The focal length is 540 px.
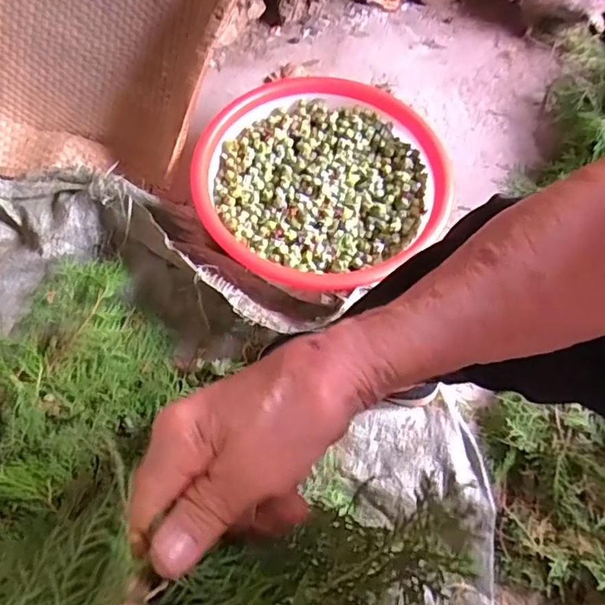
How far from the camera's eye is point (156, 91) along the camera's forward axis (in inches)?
32.70

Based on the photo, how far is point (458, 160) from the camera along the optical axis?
0.908 m

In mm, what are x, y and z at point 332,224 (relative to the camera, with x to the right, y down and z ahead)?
(42, -111, 763)

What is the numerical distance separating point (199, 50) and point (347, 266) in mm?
366

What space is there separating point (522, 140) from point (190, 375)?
689 mm

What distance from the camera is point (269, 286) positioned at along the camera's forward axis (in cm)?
73.8

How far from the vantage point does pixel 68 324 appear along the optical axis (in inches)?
28.99

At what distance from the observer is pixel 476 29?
106.2cm

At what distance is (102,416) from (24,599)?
45.7 cm

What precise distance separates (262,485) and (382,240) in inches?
22.66

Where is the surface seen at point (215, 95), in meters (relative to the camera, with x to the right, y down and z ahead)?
(-0.156, -0.371, 0.941)

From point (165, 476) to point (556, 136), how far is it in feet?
2.978

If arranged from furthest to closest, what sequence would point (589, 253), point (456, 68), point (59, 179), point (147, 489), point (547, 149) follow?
point (456, 68) > point (547, 149) > point (59, 179) > point (589, 253) > point (147, 489)

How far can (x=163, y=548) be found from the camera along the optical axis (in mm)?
223

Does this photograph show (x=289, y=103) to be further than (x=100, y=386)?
Yes

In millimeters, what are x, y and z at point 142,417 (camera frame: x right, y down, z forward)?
(-199, 140, 690)

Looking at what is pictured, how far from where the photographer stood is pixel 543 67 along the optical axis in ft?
3.302

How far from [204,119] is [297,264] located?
376mm

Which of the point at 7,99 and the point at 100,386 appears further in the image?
the point at 7,99

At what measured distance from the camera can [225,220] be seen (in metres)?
0.738

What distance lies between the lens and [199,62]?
0.731 meters

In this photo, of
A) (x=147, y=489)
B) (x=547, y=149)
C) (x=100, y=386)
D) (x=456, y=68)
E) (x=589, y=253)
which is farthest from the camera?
(x=456, y=68)

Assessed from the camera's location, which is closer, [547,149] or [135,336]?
[135,336]
